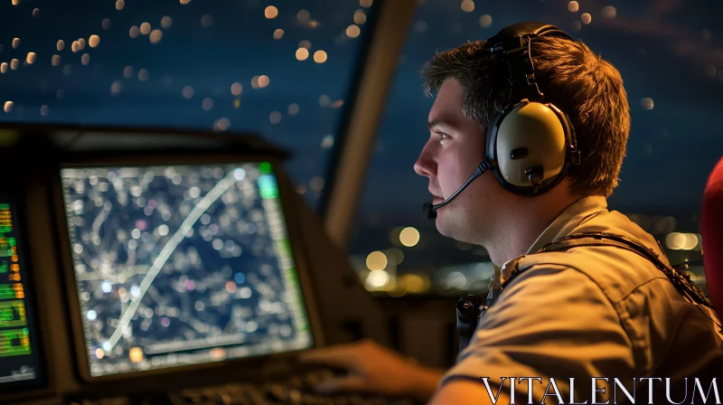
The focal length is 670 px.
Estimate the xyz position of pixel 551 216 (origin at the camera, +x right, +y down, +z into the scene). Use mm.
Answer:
(280, 21, 987)

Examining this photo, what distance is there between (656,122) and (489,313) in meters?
1.50

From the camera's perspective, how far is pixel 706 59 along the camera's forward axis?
2.01 m

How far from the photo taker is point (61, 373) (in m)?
1.18

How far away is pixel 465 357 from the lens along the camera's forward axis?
28.7 inches

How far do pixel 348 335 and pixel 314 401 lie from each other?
28 cm

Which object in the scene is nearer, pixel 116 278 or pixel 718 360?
pixel 718 360

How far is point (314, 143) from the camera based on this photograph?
234cm

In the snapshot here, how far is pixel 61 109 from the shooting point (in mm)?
1598

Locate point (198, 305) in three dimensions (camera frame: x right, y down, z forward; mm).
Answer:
(-326, 205, 1344)

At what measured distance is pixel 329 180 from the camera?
7.80 ft

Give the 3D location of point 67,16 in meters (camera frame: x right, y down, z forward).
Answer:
(-0.69, -0.43, 1.56)

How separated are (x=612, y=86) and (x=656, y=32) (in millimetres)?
1165

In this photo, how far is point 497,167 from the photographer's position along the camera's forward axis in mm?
978

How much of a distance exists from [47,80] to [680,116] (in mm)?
1770

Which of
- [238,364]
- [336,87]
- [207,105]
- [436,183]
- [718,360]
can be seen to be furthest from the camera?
[336,87]

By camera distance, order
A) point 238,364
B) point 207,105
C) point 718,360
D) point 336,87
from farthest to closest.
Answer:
point 336,87, point 207,105, point 238,364, point 718,360

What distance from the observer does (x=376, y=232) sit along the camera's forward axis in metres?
2.34

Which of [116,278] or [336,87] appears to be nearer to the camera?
[116,278]

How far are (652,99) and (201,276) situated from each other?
146 centimetres

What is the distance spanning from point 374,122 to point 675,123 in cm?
95

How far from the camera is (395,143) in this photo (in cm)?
241

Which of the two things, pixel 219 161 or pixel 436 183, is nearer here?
pixel 436 183
